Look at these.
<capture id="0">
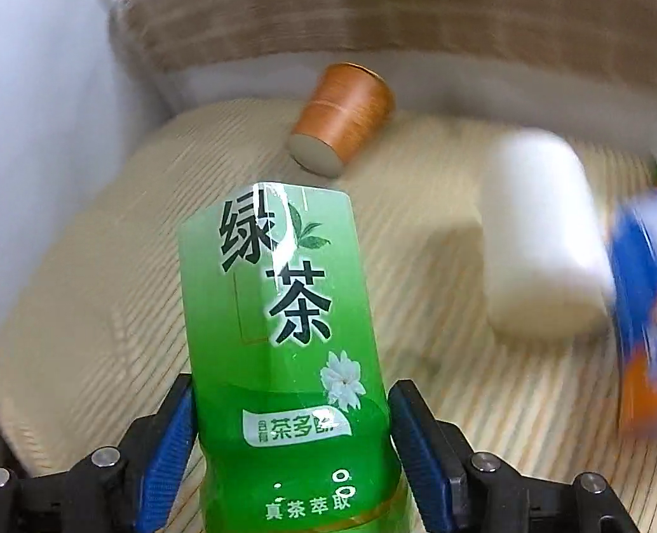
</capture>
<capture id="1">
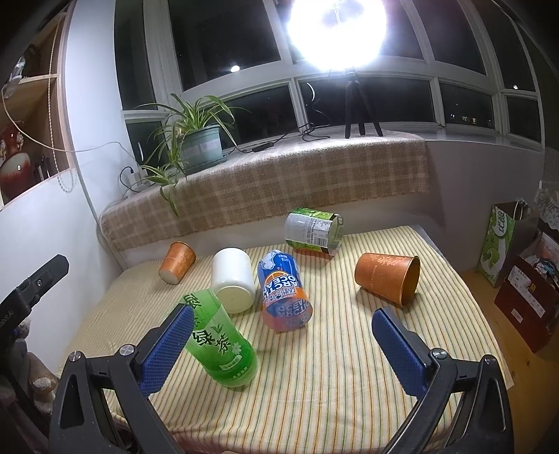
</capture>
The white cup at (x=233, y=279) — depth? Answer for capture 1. I'd estimate 12.0 inches.
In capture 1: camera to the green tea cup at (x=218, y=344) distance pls Looks like 7.1 inches.
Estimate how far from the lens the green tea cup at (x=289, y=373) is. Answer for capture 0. 3.7 inches or so.
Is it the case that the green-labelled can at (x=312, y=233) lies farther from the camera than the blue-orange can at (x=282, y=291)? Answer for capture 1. yes
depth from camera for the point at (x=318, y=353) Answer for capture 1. I'd estimate 9.6 inches.
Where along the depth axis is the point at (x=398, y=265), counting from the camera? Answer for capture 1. Roughly 9.8 inches.
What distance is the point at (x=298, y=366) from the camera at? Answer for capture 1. Estimated at 9.1 inches.
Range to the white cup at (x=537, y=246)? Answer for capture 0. I'd say 6.3 inches.
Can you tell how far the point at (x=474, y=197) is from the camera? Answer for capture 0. 10.8 inches from the camera.
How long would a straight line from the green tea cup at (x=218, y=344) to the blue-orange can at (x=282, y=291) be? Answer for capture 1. Best guess: 4.4 inches.
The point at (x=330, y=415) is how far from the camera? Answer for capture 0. Depth: 3.6 inches.
